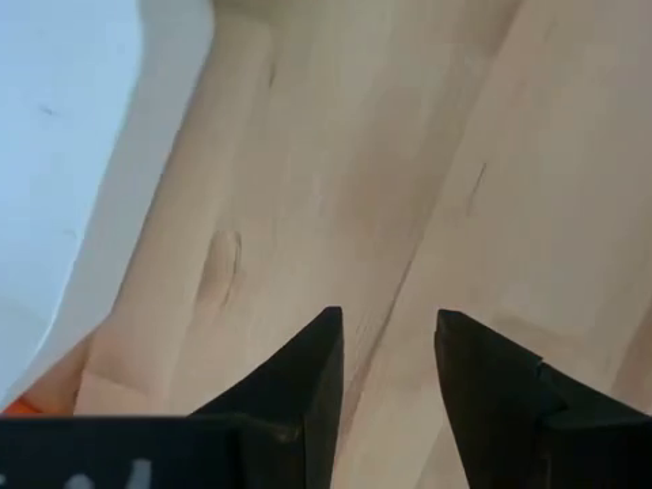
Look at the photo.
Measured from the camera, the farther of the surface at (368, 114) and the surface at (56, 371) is the surface at (56, 371).
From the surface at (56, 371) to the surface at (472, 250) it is 21.8 centimetres.
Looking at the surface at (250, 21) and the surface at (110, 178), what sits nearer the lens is the surface at (110, 178).
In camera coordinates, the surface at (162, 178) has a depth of 20.6 centimetres.
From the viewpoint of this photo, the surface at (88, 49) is 19.4 centimetres away.
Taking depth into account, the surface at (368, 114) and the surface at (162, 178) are 9.8 centimetres apart.
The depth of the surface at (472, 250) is 19.8 centimetres.
